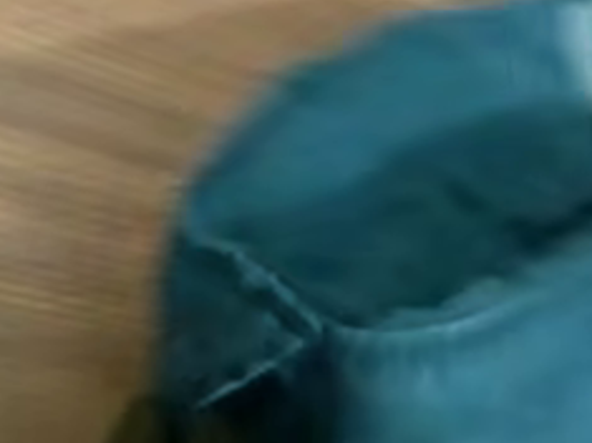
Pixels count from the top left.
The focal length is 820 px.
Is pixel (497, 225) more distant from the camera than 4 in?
yes
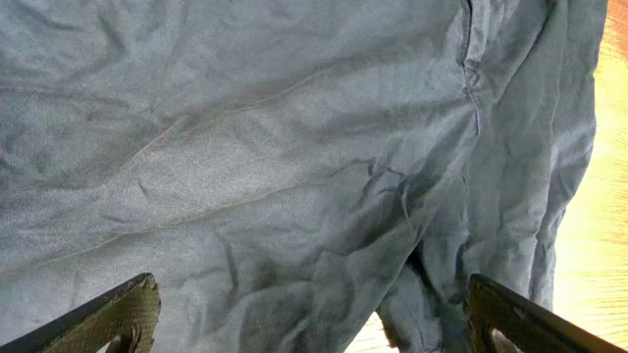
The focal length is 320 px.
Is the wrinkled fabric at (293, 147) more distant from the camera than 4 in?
yes
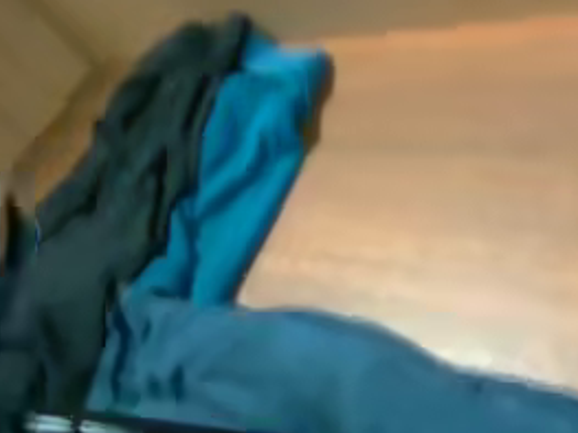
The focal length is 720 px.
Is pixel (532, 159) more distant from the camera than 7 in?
yes
